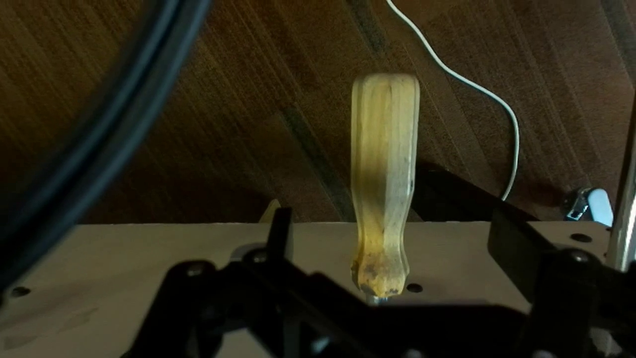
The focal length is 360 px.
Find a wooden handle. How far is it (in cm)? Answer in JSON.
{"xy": [385, 106], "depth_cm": 18.4}
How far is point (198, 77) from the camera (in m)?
0.98
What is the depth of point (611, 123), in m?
1.07
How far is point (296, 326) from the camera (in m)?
0.10
